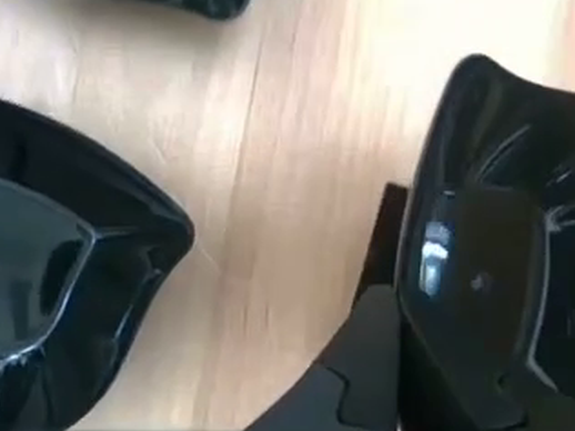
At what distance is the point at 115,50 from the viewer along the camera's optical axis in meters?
0.171

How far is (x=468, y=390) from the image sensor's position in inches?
2.63

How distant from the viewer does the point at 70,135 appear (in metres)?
0.145

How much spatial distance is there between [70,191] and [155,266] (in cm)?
3.1

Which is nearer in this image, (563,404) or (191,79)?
(563,404)

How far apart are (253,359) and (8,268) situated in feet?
0.235

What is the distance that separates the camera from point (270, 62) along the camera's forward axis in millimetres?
175

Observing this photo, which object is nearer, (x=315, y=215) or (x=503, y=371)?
(x=503, y=371)

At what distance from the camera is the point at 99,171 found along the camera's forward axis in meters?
0.150

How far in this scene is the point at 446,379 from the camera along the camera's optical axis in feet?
0.230

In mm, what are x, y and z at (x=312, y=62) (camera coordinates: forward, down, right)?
(176, -45, 8)

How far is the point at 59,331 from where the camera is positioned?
16.4 centimetres

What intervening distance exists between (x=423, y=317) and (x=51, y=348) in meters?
0.112

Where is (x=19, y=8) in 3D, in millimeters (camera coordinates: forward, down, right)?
(168, -56, -72)

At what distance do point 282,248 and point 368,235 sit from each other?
0.086 feet

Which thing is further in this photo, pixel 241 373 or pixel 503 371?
pixel 241 373

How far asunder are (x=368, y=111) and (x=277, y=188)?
36mm

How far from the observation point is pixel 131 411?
0.563 ft

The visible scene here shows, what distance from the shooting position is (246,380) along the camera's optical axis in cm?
17.5

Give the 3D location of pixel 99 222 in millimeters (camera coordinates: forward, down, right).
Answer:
(162, 2, -50)

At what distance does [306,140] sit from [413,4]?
54 mm
